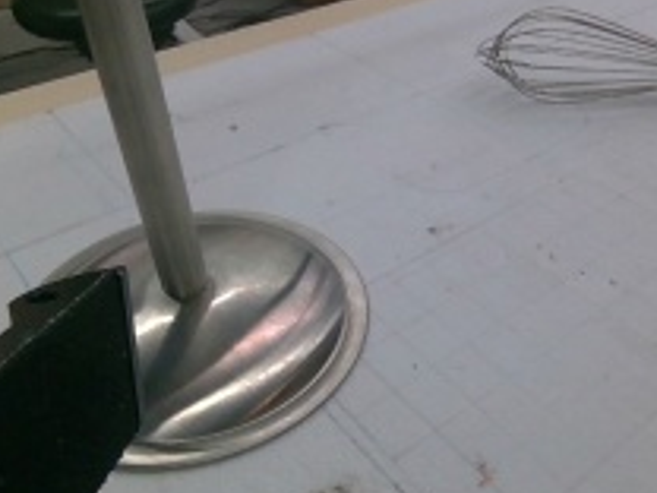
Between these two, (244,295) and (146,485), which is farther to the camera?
(244,295)

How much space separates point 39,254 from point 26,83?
1.792 m

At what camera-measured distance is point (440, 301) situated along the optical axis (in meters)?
0.299

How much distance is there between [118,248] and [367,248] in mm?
116

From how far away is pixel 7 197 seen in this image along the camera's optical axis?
0.378 m

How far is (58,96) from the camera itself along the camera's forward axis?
0.471 metres

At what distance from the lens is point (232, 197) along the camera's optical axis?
369 mm

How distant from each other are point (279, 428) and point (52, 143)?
0.842ft

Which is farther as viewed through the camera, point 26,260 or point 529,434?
point 26,260

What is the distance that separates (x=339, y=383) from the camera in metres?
0.266

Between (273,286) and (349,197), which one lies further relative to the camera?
(349,197)

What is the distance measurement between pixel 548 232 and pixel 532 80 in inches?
6.72

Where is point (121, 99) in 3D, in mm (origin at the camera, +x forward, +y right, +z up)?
(229, -66, 47)

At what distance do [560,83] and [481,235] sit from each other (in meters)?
0.184

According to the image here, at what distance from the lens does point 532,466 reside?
232mm

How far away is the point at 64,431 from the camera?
0.255 feet

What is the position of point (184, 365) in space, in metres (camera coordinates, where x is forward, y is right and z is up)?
(0.267, -0.054, -0.045)

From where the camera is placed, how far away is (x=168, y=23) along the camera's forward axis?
4.064ft

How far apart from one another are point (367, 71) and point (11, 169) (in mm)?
234

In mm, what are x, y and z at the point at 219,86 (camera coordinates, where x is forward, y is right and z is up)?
(470, -71, 106)

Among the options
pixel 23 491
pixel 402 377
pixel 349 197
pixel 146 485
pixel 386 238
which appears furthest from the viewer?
pixel 349 197

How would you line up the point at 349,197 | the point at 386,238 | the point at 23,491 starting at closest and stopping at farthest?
the point at 23,491
the point at 386,238
the point at 349,197

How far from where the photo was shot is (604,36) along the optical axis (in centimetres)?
52.0
